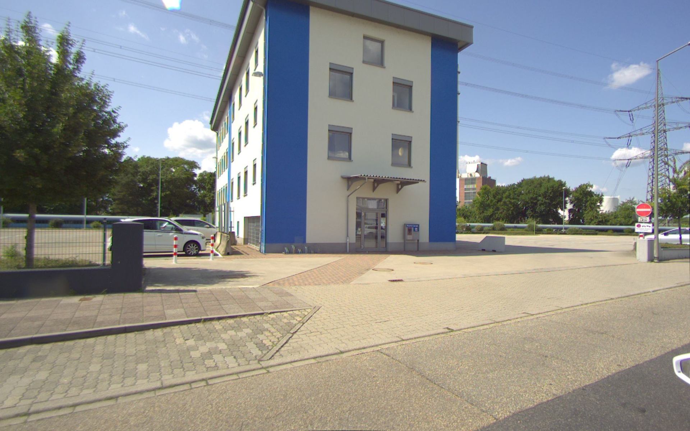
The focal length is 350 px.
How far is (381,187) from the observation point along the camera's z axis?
19096mm

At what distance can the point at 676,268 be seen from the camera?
1282cm

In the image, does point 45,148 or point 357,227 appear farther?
point 357,227

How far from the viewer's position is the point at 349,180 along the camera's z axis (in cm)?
1779

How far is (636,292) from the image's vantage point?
8.11m

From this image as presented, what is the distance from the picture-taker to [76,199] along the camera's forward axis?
9.57 meters

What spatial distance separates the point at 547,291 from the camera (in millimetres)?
8266

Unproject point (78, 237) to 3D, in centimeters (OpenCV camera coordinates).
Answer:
(-1891, 135, 2485)

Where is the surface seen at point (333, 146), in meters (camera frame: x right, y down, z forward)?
(-0.80, -3.88, 19.93)

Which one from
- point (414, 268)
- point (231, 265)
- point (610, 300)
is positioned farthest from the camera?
point (414, 268)

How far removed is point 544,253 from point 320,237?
10.8m

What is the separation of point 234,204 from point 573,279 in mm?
20997

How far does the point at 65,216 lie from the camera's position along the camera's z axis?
185ft

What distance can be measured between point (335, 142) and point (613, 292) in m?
14.9

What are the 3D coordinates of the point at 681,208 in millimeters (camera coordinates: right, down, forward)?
(19304, -556, 20460)

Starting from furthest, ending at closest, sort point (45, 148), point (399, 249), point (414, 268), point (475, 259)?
point (399, 249) > point (475, 259) > point (414, 268) > point (45, 148)

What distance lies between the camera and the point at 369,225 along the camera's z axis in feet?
68.7

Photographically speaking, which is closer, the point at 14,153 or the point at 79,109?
the point at 14,153

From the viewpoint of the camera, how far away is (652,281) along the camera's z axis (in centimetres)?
976

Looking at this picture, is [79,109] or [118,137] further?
[118,137]

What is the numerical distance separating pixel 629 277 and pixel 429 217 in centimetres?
1073

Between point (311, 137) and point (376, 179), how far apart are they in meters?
3.89

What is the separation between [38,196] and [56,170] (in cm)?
75
